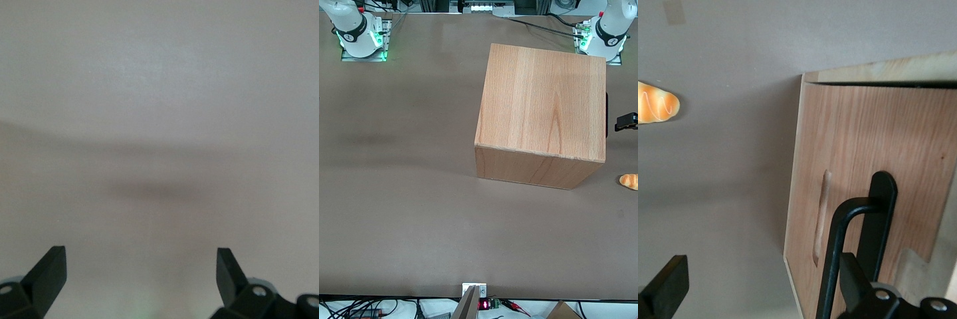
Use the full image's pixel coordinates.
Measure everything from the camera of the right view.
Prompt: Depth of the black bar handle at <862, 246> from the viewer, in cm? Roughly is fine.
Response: 21 cm.

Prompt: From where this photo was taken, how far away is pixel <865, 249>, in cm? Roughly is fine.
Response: 20 cm.

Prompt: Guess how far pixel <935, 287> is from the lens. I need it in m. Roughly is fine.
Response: 0.13 m.

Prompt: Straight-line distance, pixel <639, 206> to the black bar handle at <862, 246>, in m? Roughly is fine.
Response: 0.36 m.

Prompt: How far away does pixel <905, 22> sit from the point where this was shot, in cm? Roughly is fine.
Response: 42 cm.

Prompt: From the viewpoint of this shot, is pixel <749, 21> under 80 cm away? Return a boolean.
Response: True

